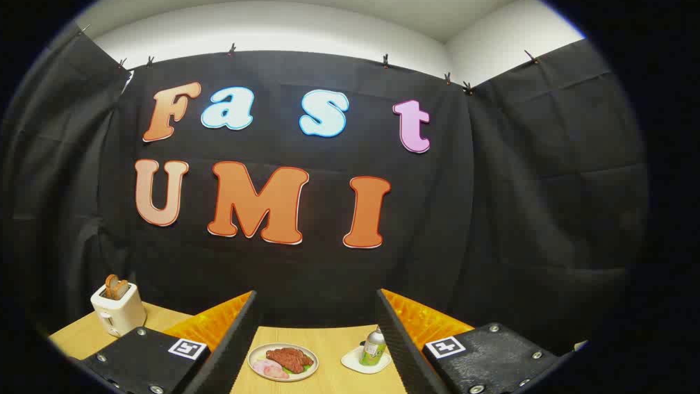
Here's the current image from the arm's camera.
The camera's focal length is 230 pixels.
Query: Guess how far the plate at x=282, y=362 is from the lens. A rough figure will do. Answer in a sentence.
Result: From where the picture was taken, the plate at x=282, y=362 is about 45 cm away.
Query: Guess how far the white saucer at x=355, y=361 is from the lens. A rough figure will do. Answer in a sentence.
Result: From where the picture was taken, the white saucer at x=355, y=361 is about 52 cm away.
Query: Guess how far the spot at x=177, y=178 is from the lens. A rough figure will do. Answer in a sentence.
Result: From where the picture was taken, the spot at x=177, y=178 is about 71 cm away.
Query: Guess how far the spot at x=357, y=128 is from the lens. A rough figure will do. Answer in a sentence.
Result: From where the picture was taken, the spot at x=357, y=128 is about 87 cm away.
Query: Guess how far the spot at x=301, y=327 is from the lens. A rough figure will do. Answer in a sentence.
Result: From where the picture was taken, the spot at x=301, y=327 is about 81 cm away.
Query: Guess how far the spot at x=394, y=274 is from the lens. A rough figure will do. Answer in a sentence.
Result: From where the picture was taken, the spot at x=394, y=274 is about 90 cm away.
